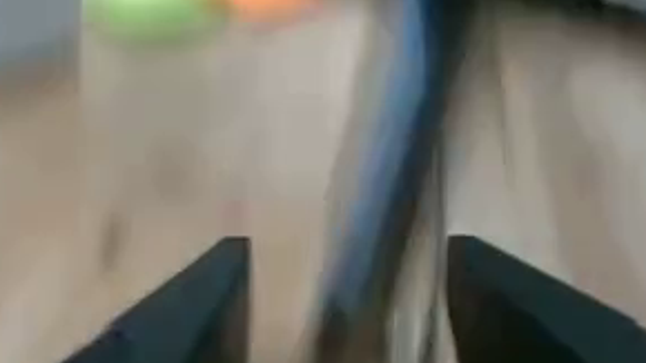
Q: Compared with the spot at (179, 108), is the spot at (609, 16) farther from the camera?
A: Yes
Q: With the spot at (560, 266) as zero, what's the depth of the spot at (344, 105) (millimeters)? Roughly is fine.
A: 81 millimeters
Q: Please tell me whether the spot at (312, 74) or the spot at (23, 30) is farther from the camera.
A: The spot at (312, 74)
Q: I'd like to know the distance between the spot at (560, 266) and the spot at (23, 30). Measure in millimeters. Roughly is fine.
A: 261 millimeters
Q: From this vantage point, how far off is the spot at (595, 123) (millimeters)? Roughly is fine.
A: 425 millimeters
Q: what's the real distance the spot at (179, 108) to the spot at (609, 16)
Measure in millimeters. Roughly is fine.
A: 378 millimeters
